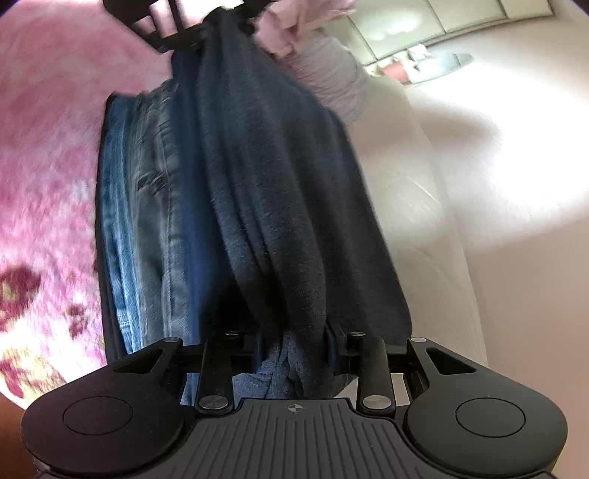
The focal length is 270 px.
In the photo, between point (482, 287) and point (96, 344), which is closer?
point (96, 344)

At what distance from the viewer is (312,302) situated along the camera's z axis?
103 mm

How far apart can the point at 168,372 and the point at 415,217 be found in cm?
54.2

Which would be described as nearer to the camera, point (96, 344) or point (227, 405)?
point (227, 405)

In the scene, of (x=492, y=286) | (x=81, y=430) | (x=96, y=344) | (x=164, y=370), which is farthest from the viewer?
(x=492, y=286)

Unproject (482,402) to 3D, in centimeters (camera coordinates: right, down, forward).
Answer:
(4.5, 3.8, 4.6)

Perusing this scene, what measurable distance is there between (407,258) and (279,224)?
0.41 m

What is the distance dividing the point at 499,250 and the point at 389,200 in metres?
0.28

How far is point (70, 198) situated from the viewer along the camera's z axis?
0.21m

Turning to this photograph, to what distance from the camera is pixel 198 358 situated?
8.1cm

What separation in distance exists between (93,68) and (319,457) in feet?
1.55

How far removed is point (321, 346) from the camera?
0.10 meters

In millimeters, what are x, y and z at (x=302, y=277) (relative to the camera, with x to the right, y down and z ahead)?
(3, 14, 103)

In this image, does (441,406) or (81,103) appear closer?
(441,406)

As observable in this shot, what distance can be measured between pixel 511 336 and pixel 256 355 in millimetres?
523

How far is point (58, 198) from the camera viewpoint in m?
0.20

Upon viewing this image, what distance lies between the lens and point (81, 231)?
0.21 meters

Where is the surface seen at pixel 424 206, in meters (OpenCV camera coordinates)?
(0.277, -0.074, 0.544)

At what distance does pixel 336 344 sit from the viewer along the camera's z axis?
0.10m

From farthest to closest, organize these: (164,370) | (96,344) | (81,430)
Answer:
(96,344), (164,370), (81,430)

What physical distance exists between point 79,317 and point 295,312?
21.4 cm

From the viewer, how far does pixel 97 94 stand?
26.3cm

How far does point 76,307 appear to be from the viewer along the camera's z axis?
0.19 metres
